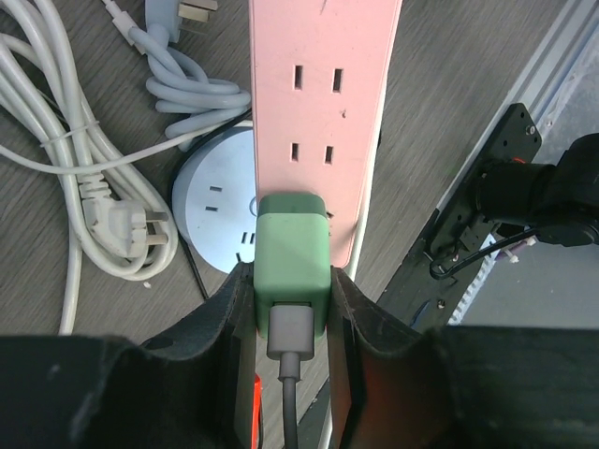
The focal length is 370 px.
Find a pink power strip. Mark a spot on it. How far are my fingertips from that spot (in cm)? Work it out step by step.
Where the fingertips would meet: at (292, 271), depth ≈ 14.9 cm
Pink power strip: at (321, 51), depth ≈ 10.6 cm
Forward = object depth − fingertip depth = 10.6 − 14.9 = -4.3 cm
Right of the fingertips ≈ 0.9 cm
Down from the fingertips ≈ -6.9 cm
Straight-line distance = √(forward² + right² + down²) = √((-4.3)² + 0.9² + (-6.9)²) = 8.2 cm
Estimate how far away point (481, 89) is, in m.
0.377
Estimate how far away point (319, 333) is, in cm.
12.7
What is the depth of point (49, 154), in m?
0.196
